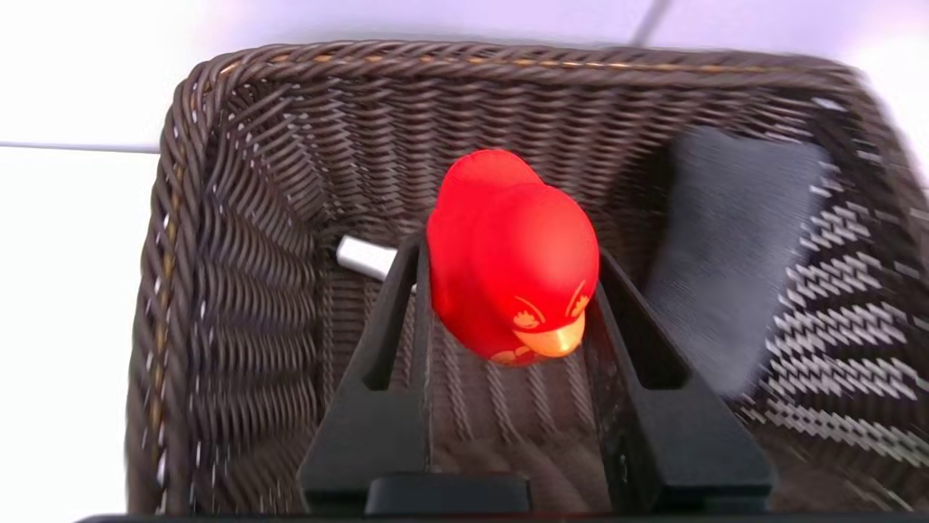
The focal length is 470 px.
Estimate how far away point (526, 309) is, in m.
0.089
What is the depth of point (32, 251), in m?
0.256
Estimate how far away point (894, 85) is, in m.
0.230
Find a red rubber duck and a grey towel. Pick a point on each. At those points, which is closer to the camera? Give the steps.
Red rubber duck: pixel (514, 253), depth ≈ 8.7 cm
Grey towel: pixel (743, 200), depth ≈ 20.5 cm
Compare the depths: 8.7 < 20.5
Closer: red rubber duck
